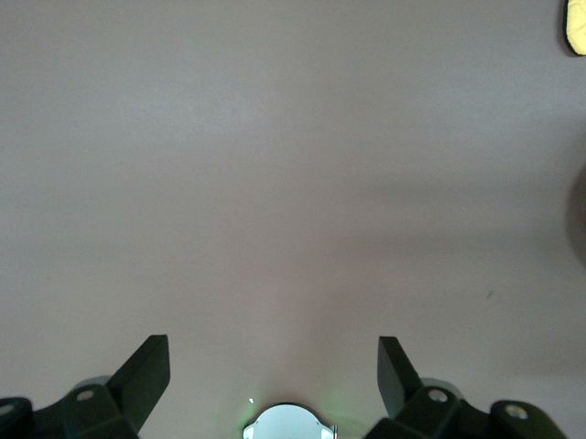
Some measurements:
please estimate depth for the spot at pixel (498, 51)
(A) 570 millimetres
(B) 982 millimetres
A
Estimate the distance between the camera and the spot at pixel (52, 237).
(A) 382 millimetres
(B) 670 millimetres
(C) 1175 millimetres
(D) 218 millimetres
B
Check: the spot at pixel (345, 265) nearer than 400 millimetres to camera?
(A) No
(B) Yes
A
